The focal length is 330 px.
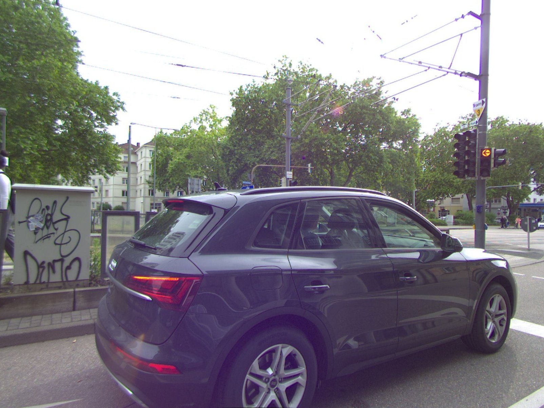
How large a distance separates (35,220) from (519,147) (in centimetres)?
7291

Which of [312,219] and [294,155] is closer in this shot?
[312,219]

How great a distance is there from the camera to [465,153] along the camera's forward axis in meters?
10.2

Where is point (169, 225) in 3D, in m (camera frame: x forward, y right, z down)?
(3.07, -0.96, 0.19)

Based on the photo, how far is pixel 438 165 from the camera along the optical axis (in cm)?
7605

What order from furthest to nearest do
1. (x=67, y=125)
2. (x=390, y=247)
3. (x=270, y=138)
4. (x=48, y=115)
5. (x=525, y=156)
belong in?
(x=525, y=156), (x=270, y=138), (x=67, y=125), (x=48, y=115), (x=390, y=247)

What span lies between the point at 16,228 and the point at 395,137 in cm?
4631

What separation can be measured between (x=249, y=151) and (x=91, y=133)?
64.7 ft

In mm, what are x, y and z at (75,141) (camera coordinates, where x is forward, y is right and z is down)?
(31649, -19009, -5784)

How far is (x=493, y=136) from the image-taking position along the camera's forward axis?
62.8 meters

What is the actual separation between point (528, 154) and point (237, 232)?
274ft

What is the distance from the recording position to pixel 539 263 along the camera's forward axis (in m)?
9.61

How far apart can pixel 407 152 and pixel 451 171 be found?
116ft

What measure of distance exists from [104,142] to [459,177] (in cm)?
3002

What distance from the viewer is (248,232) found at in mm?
2248

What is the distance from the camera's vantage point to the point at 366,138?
123ft

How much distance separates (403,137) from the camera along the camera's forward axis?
4447 cm

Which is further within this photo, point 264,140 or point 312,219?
point 264,140

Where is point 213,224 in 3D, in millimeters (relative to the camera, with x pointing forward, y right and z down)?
(2143, -378, 129)

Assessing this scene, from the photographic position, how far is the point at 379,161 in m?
37.3

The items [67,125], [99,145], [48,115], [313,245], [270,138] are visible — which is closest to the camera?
[313,245]

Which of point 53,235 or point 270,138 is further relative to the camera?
point 270,138

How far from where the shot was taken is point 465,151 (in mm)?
10150
